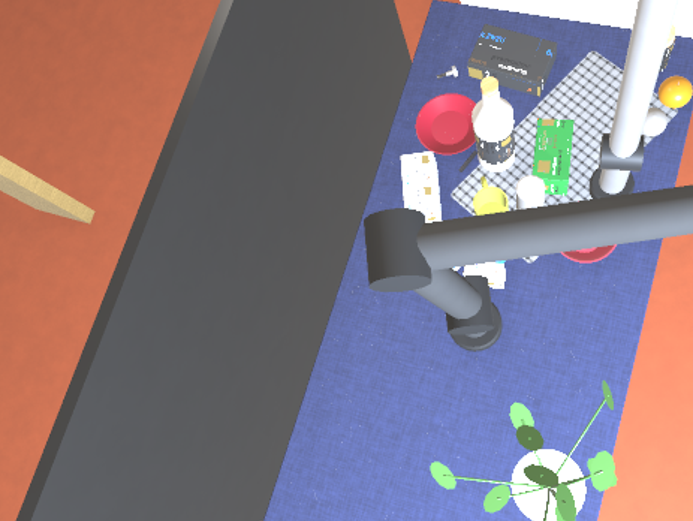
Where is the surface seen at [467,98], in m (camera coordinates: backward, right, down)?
(-1.542, 0.257, -0.344)

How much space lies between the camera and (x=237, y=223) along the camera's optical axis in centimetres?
124.6

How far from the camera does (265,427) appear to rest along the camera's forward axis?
161.8 centimetres

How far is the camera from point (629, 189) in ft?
4.58

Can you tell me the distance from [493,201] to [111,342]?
0.82 m

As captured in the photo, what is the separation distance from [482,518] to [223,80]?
0.89 metres

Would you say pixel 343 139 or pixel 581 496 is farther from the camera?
pixel 343 139

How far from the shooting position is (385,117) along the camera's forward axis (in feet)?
6.19

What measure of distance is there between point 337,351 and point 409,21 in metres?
1.56

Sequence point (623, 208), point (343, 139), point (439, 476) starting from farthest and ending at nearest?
point (343, 139), point (439, 476), point (623, 208)

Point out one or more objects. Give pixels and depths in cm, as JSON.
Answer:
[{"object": "bottle", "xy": [494, 128], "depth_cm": 132.1}, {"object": "box", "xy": [421, 184], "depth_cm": 145.5}, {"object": "plate", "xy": [446, 125], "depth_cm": 155.6}]

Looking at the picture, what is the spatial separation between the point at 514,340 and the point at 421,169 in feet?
1.26

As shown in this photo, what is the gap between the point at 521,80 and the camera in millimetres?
1494

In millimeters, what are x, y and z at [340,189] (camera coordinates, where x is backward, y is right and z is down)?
(-1697, -14, -165)

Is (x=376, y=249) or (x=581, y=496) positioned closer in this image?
(x=376, y=249)

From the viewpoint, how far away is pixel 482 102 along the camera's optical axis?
4.217 feet

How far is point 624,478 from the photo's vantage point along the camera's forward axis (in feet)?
6.77

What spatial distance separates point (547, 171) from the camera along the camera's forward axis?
1399 millimetres
